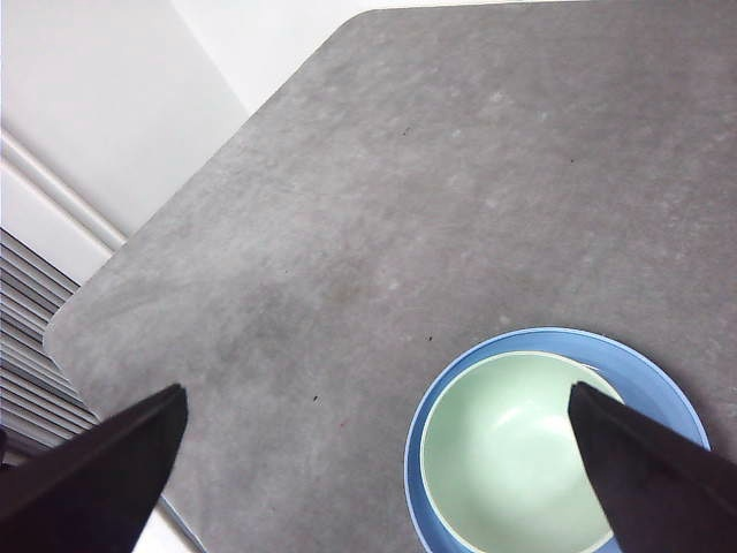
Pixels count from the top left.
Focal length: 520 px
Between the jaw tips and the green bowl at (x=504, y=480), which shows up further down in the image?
the green bowl at (x=504, y=480)

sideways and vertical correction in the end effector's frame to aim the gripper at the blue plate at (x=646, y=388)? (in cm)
right by 18.7; down by 13.4

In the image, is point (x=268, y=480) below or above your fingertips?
below

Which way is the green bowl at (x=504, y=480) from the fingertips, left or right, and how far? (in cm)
right by 9.2

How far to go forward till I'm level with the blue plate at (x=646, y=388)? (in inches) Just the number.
8.1

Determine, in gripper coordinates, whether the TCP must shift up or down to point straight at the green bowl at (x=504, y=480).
down

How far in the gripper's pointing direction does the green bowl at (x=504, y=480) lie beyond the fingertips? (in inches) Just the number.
7.7

